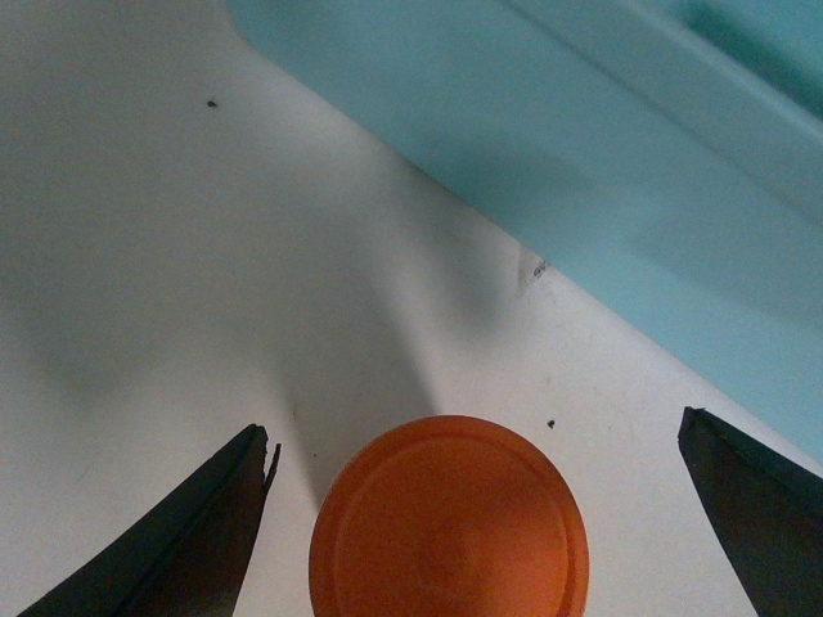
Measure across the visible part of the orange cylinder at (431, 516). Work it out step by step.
Real span ≈ 4.4 cm
Opposite edges: (319, 516), (580, 516)
Apparent span = 580 - 319 = 261 px
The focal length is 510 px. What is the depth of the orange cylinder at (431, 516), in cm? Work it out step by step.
Depth = focal length × real span / apparent span = 510 × 4.4 / 261 = 8.6 cm
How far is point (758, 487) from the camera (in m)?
0.080
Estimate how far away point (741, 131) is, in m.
0.088
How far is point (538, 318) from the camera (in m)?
0.182
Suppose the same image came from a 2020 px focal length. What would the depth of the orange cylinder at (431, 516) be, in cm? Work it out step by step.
Depth = focal length × real span / apparent span = 2020 × 4.4 / 261 = 34.1 cm
